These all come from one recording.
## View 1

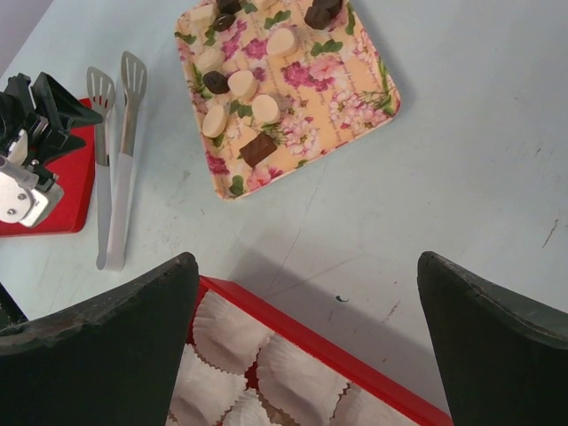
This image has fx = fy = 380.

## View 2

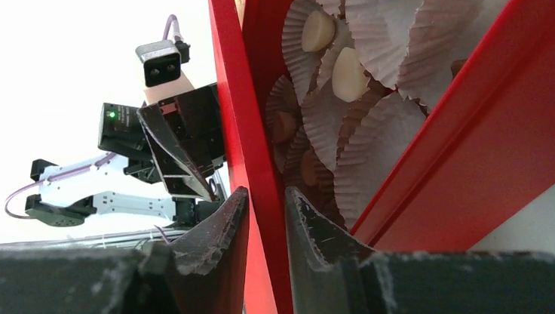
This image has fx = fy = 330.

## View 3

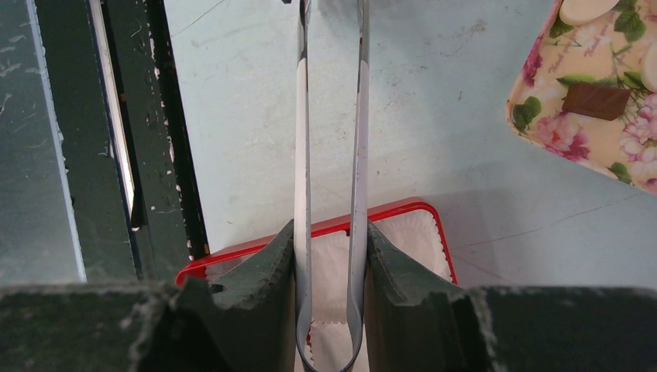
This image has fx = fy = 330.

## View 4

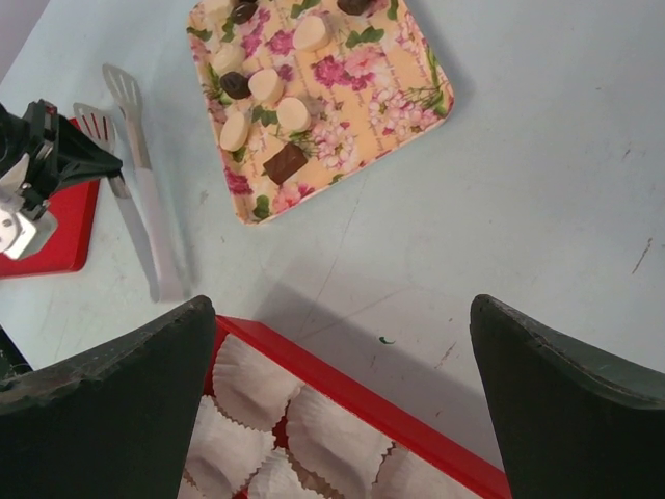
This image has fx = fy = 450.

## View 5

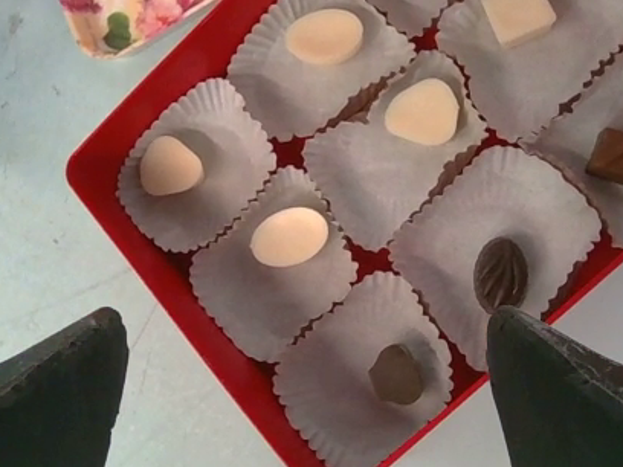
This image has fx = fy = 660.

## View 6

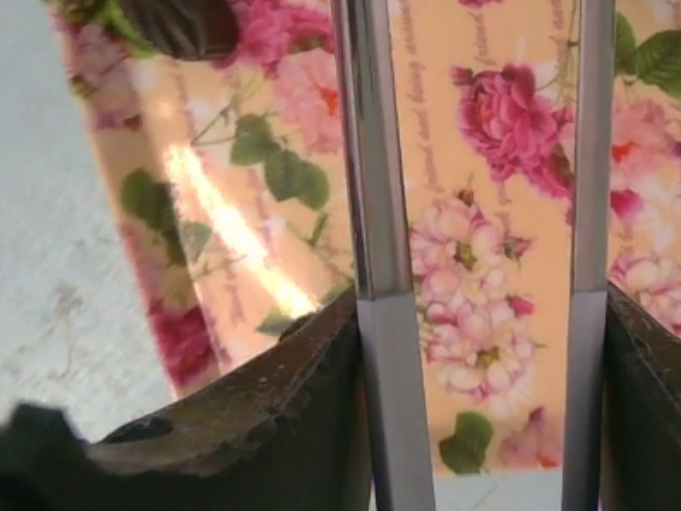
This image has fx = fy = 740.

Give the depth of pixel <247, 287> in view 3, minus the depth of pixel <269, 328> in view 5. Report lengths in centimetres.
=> -24.5 centimeters
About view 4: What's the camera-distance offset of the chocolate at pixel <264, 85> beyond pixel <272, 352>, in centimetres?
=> 11.4 centimeters
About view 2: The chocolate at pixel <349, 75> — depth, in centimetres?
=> 18.8 centimeters
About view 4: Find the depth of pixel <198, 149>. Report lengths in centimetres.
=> 47.3 centimeters
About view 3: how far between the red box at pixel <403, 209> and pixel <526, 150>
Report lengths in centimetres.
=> 12.1 centimeters
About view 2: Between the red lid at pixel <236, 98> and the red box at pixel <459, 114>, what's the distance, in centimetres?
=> 9.8 centimeters
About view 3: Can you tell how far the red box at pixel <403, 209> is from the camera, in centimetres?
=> 22.3 centimeters
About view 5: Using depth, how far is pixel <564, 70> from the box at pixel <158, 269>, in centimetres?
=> 21.1 centimeters
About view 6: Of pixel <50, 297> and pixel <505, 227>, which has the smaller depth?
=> pixel <505, 227>
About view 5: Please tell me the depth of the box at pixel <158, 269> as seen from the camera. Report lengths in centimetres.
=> 32.1 centimeters
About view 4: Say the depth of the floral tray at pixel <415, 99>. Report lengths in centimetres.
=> 37.2 centimeters
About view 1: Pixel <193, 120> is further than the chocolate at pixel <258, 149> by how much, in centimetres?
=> 7.4 centimeters
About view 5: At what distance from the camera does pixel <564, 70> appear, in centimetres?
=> 29.8 centimeters
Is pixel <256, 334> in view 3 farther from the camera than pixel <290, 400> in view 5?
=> no
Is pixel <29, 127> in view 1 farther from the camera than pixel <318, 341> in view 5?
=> yes
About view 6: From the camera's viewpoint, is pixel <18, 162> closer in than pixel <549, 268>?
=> no
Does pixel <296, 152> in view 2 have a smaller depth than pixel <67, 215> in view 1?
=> yes
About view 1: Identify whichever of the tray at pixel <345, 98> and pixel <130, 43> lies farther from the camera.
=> pixel <130, 43>
